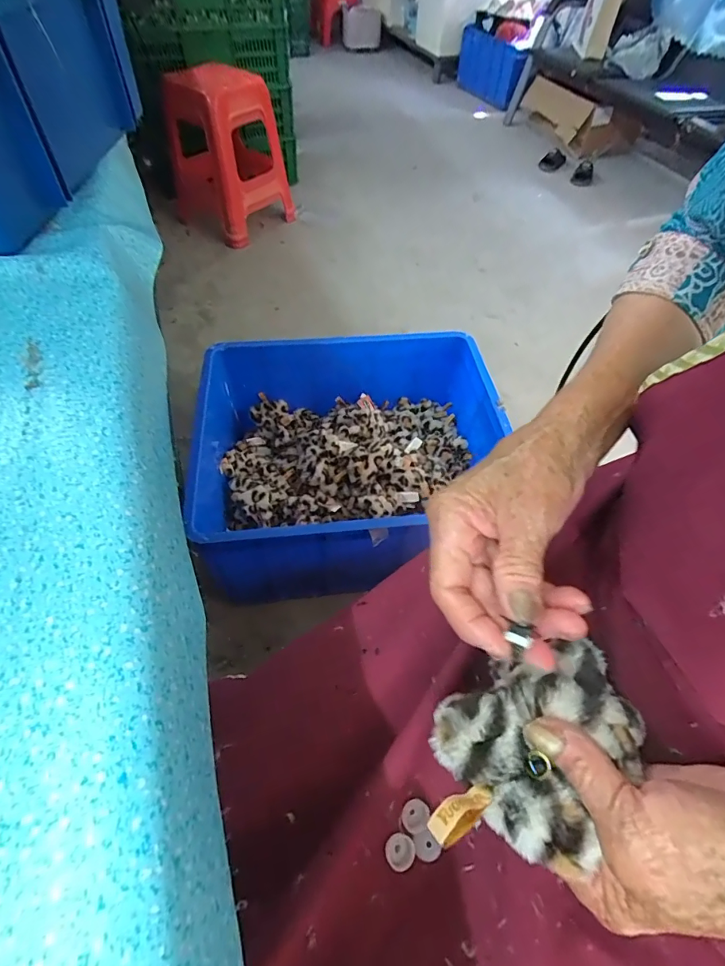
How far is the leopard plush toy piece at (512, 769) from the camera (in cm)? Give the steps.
Edge pixels: (456, 692), (593, 872)
Actual size ≈ 11.2 cm
Size in pixels = √((593 − 456)² + (872 − 692)²) = 226 px
Focal length ≈ 450 px
Distance = focal length × actual size / size in pixels = 450 × 11.2 / 226 = 22.3 cm
